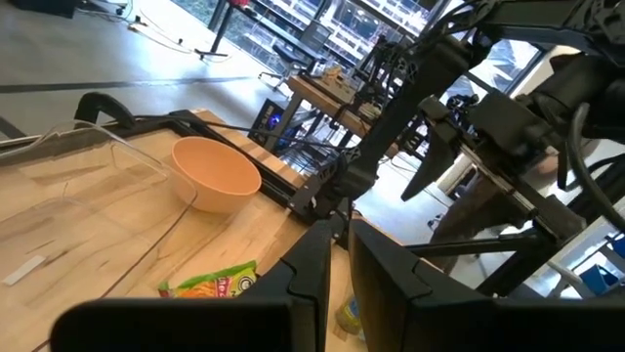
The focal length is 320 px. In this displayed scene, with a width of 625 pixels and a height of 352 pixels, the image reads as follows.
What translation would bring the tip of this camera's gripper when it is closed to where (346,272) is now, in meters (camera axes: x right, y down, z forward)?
(0.049, 0.155, 0.484)

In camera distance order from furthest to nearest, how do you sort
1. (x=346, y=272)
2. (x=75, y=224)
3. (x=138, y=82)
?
(x=138, y=82) → (x=346, y=272) → (x=75, y=224)

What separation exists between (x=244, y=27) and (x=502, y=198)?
4749 mm

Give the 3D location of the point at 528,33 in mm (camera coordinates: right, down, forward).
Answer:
(243, -165, 355)

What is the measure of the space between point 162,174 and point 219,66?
4.040 m

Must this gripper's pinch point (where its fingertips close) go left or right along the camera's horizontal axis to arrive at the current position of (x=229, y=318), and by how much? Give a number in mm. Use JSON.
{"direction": "left", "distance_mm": 20}

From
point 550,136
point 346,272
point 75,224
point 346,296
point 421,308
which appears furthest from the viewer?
point 346,272

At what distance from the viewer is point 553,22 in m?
0.315

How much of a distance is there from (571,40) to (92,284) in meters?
0.537

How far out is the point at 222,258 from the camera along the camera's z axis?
0.459 metres

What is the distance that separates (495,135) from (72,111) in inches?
92.62

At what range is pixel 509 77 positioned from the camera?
4.155 metres

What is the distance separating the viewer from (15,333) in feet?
0.875

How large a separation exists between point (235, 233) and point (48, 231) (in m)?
0.240

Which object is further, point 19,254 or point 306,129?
point 306,129

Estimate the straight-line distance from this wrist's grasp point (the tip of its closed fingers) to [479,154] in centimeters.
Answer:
25.0

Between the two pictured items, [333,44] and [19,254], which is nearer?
[19,254]

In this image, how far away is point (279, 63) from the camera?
4416mm

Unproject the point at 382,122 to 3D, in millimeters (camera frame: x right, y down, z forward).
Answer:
(117, -98, 549)

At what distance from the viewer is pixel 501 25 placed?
389 millimetres

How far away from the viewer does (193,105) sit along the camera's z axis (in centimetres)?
289.2

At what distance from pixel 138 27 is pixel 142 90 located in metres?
1.616

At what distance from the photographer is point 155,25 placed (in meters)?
3.944

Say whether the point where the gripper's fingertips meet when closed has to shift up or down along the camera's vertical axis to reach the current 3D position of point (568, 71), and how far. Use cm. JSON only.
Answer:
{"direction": "up", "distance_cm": 11.5}

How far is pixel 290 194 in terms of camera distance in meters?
0.685

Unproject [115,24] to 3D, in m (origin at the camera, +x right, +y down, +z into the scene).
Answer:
(-2.210, -1.714, 3.483)
